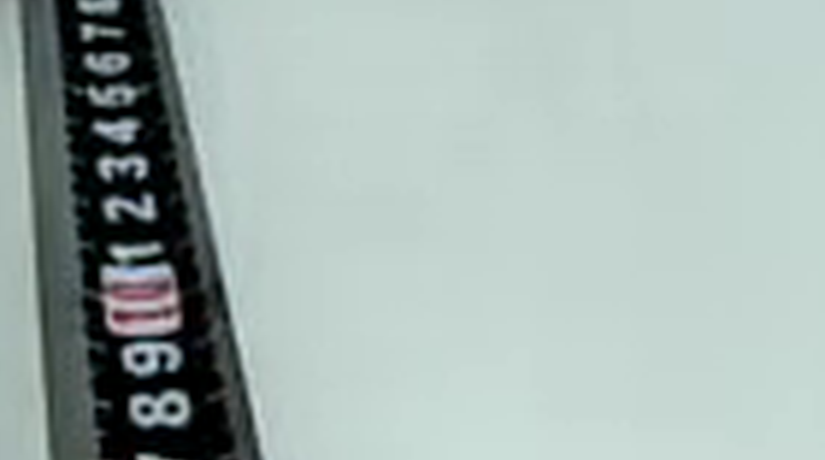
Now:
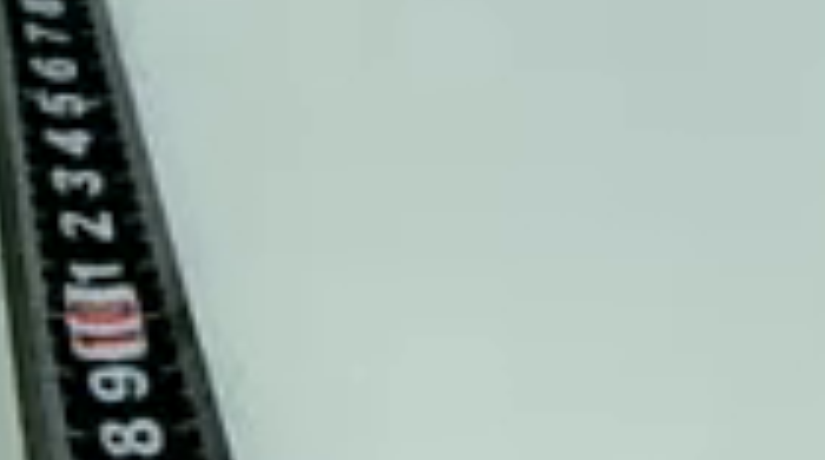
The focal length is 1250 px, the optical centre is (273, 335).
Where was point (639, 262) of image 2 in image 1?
[742, 433]
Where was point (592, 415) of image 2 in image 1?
out of view
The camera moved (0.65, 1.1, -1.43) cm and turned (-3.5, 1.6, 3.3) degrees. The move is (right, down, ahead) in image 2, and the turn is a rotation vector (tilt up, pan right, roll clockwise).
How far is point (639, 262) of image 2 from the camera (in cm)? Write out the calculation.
Same point in image 1: (742, 433)
Lens distortion: too large to triangulate
Depth by eye: about 18.9 cm
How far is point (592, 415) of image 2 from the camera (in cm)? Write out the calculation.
Same point in image 1: out of view, so can't triangulate
Depth by eye: about 17.3 cm
